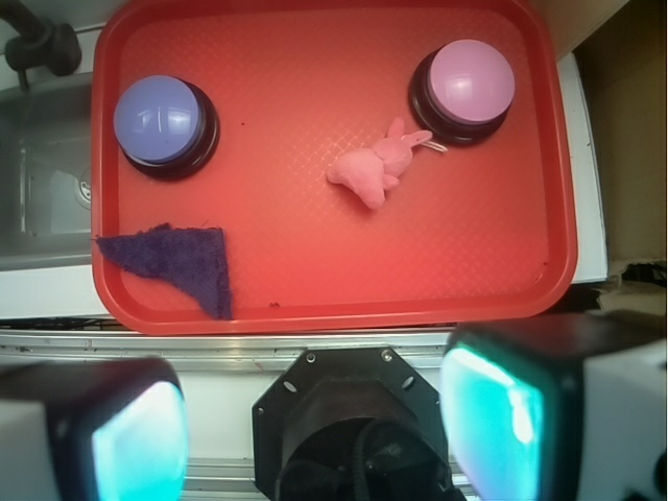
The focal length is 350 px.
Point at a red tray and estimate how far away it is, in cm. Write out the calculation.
Location: (543, 158)
Edges: (92, 168), (570, 168)
Size in the image = 570 - 92 = 478 px
Real size ~ 40.9 cm
Distance from the camera = focal length * real size / size in the image = 350 * 40.9 / 478 = 29.9 cm
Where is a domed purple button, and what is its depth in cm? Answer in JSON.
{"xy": [160, 119], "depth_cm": 25.9}
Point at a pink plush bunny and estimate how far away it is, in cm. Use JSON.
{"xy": [371, 169], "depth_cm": 25.9}
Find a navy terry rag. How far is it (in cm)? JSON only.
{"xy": [177, 261], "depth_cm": 27.7}
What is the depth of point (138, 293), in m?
0.287
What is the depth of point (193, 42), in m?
0.298
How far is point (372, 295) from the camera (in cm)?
28.9
